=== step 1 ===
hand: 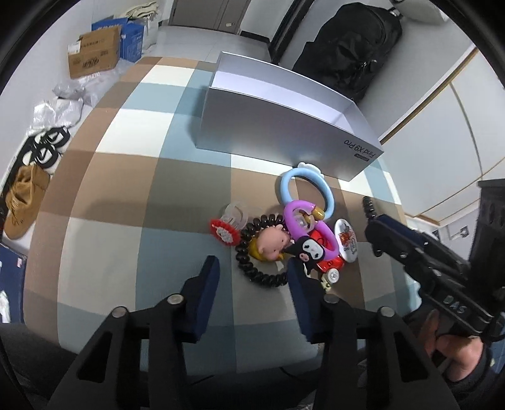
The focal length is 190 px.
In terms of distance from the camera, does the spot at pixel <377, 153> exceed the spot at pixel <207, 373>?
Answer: yes
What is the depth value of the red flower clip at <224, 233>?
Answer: about 12.3 centimeters
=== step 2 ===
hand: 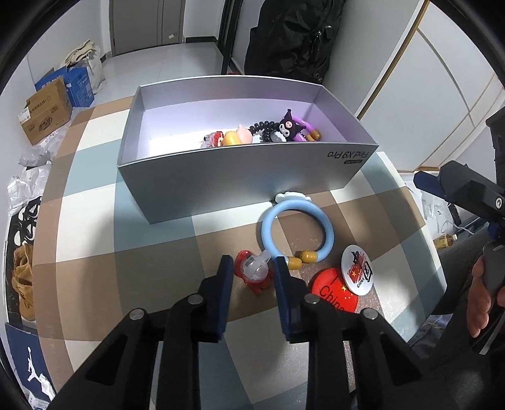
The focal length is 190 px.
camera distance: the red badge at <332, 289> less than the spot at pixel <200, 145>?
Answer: yes
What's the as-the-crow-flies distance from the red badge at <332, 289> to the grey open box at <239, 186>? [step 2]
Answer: about 9.6 centimeters
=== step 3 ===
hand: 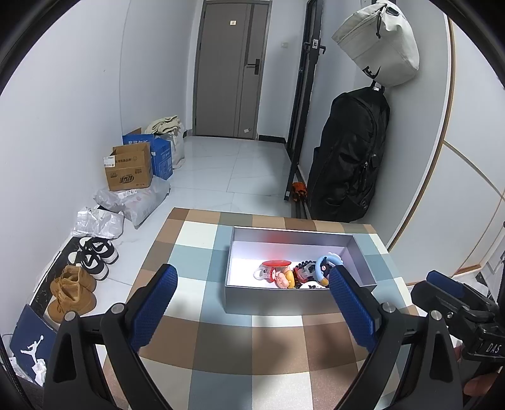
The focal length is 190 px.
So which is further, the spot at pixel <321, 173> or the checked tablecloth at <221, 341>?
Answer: the spot at pixel <321, 173>
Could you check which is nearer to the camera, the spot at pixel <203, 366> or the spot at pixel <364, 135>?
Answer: the spot at pixel <203, 366>
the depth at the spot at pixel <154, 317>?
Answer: about 7.3 centimeters
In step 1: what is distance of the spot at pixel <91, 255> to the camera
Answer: about 9.6 centimeters
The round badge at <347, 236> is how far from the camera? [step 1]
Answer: about 16.5 centimeters
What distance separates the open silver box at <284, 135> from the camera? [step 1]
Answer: about 15.4 centimeters
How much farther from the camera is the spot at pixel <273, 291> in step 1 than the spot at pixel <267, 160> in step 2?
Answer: 2.2 centimeters
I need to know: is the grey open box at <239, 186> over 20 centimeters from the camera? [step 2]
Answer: no
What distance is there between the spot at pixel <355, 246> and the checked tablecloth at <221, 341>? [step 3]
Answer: about 22.1 centimeters
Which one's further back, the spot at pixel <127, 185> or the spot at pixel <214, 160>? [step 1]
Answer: the spot at pixel <214, 160>
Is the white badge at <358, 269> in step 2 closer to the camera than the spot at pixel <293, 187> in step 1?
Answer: yes
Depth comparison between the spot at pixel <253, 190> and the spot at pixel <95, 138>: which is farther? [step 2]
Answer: the spot at pixel <95, 138>
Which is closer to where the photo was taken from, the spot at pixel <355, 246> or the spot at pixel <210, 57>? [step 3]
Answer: the spot at pixel <355, 246>
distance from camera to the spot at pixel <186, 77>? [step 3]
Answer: about 186.0 centimeters
